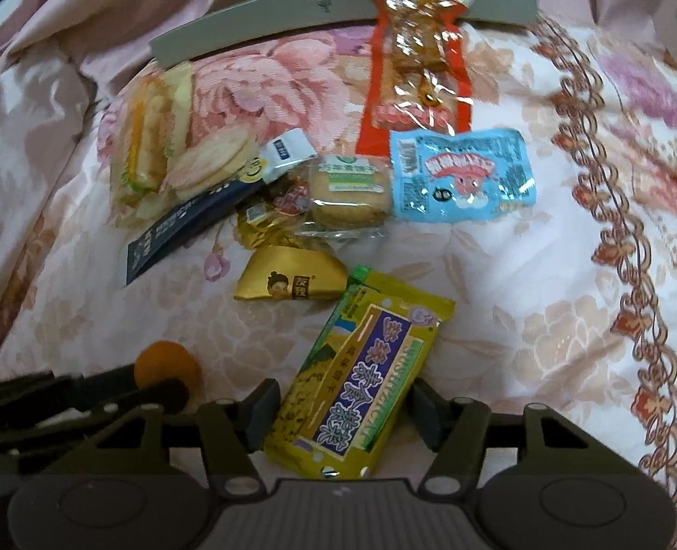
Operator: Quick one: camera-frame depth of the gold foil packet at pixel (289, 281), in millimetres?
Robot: 183
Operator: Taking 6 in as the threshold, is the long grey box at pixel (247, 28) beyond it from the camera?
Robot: Yes
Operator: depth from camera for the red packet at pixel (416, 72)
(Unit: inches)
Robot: 7.8
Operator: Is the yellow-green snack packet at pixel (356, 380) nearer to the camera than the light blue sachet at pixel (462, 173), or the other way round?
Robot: yellow-green snack packet
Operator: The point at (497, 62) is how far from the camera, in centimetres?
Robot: 19.2
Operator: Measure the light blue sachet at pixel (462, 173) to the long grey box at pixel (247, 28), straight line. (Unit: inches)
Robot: 8.7
